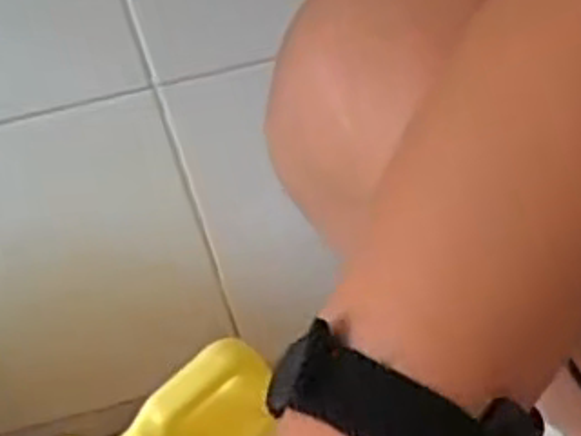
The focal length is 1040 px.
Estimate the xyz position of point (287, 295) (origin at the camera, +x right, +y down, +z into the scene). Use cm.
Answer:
(-0.1, 5.0, 66.9)

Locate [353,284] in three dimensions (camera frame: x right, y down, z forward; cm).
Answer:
(1.9, 2.0, 30.6)

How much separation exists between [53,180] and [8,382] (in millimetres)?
188

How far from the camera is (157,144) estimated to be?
0.636 m

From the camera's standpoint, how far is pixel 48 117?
0.590 meters

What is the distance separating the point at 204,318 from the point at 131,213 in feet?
0.463

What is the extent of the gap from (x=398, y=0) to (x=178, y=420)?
0.320 meters

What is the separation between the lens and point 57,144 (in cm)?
61.1

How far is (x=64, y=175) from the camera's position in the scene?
63.6 centimetres

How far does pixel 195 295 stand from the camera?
77.2 centimetres

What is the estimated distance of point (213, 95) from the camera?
1.969ft

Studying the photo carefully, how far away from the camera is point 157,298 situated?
75.8 cm

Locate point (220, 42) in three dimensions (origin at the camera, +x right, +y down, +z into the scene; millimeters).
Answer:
(-37, -96, 586)

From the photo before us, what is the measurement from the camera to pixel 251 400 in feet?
2.012

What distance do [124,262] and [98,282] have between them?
0.89 inches

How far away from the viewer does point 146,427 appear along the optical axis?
598 mm
